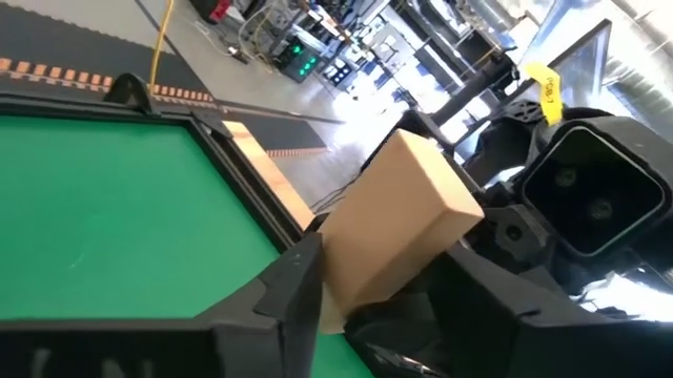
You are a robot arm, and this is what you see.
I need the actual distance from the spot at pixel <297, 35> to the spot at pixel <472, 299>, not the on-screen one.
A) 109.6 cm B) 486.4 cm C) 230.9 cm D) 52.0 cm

B

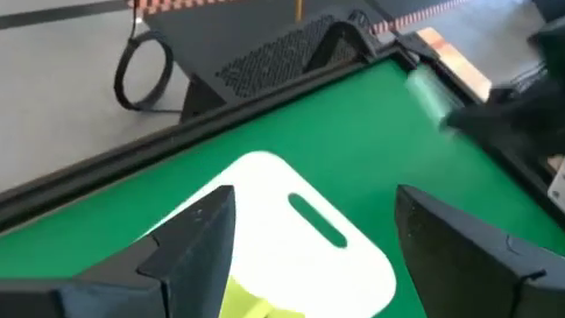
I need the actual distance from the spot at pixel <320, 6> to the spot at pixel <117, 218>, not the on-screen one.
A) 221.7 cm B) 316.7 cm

A

